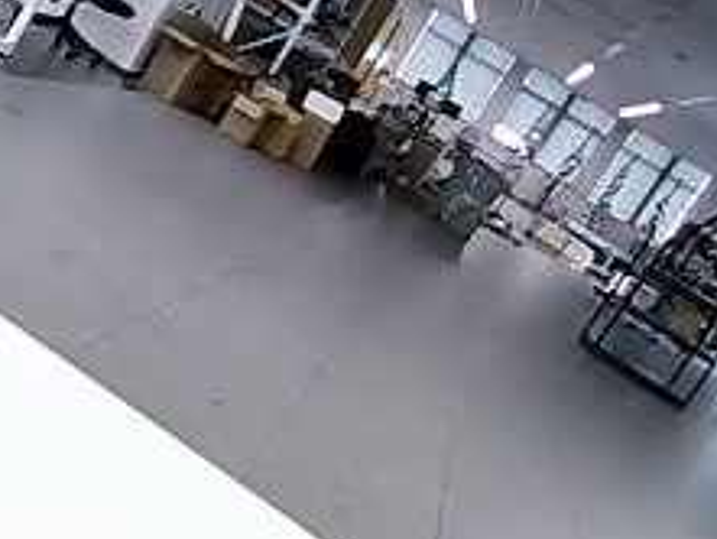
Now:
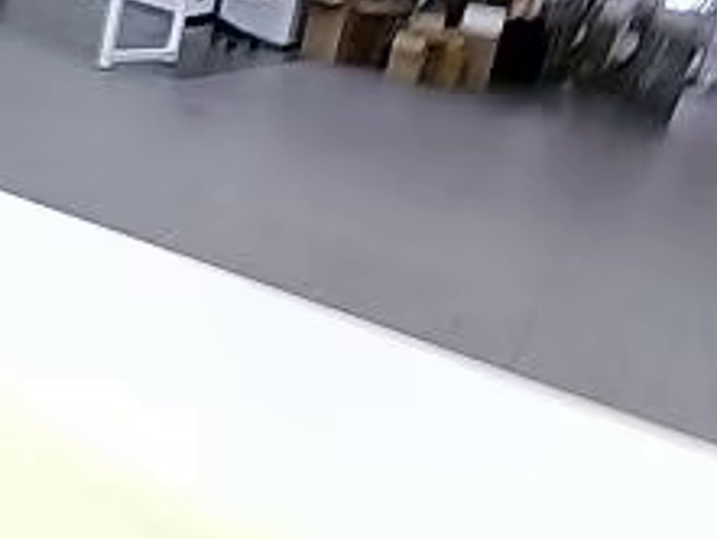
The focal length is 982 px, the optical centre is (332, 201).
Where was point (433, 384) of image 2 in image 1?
[226, 516]
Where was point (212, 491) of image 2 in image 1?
out of view
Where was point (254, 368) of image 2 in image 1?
[49, 463]
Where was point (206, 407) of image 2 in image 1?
out of view
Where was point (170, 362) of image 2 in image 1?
out of view
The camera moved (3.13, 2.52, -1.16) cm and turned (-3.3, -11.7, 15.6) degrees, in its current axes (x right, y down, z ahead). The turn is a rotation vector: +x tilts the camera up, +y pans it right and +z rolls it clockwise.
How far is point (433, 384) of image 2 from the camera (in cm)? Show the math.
In image 1: (226, 516)
Lens distortion: small
Without the rotation = (226, 516) rotated by (3.3, 11.7, -15.6) degrees = (505, 447)
Shift in x = 505 - 433 = 72 px
Pixels from centre = 505 - 332 = 173 px
Depth = (focal length × move right - pixels from centre × move ahead) / shift = (982 × 3.13 - 173 × (-1.16)) / 72 = (3073.66 - (-200.68)) / 72 = 3274.34 / 72 = 45.5 cm
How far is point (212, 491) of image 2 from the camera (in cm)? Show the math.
In image 1: out of view, so can't triangulate
Depth ≈ 33.4 cm
